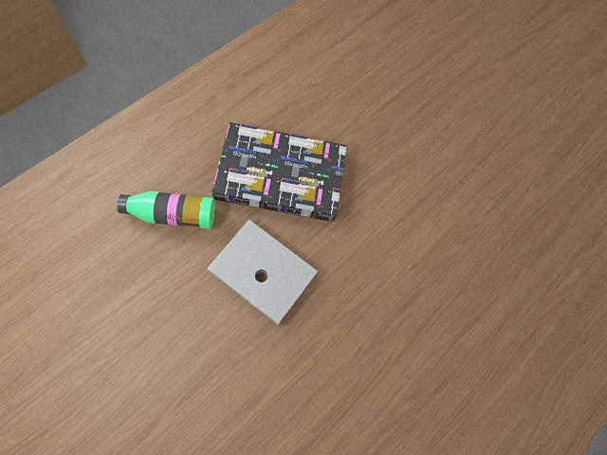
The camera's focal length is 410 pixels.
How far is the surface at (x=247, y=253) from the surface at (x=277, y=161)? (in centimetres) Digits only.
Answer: 16.1
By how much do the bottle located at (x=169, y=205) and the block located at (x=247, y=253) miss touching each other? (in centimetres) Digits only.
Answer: 3.8
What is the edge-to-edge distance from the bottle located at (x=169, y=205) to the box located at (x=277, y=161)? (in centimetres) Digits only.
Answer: 0.8
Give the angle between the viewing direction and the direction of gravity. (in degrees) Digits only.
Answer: 19
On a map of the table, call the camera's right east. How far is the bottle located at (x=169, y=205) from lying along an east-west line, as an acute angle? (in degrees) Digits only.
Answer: 5
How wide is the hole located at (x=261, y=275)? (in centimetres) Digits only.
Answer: 2.0
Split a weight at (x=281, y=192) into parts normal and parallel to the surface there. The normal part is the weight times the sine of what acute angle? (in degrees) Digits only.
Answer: 90
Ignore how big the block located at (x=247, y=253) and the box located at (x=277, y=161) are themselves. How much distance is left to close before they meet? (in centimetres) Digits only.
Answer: 3.1
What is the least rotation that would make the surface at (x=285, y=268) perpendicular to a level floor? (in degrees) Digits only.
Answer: 90
